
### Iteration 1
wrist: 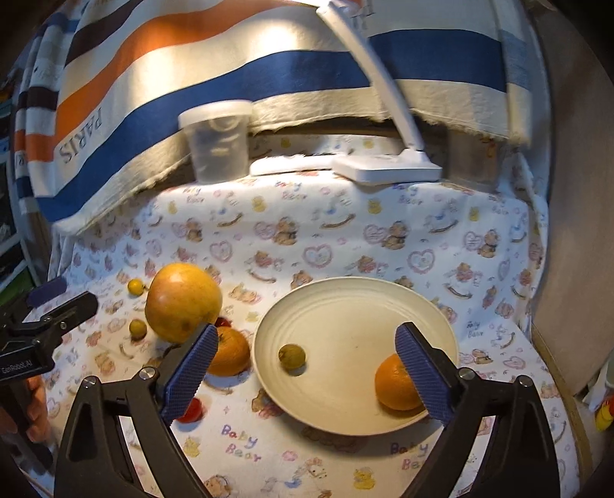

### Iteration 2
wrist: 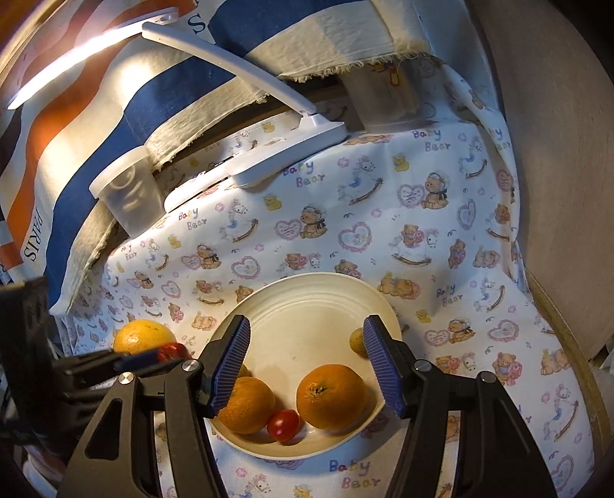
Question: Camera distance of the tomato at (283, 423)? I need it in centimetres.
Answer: It's roughly 14.1 cm from the lens.

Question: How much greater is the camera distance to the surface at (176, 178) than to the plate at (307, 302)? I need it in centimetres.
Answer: That's about 7.1 cm.

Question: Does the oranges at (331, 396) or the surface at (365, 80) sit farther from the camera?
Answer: The surface at (365, 80) is further.

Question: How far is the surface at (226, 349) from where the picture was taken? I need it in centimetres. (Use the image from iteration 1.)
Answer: Maybe 18.5 cm.

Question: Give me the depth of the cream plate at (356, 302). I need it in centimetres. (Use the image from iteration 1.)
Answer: It's roughly 27.0 cm from the lens.

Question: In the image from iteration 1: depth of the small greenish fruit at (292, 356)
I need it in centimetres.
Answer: The camera is 19.3 cm from the small greenish fruit at (292, 356).

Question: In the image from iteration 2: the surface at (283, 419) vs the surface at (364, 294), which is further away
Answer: The surface at (364, 294), I'd say.

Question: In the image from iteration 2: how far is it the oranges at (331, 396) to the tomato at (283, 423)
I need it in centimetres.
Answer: approx 4.8 cm

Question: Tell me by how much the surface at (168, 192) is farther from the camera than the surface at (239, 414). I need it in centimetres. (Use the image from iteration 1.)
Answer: Around 12.4 cm, I think.

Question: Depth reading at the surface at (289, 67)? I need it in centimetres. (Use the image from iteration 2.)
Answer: That's 15.8 cm.

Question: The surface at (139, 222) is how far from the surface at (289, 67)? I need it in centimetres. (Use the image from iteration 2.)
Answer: Roughly 26.6 cm in a straight line.

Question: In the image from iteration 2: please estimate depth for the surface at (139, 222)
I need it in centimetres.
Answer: 25.9 cm or so.

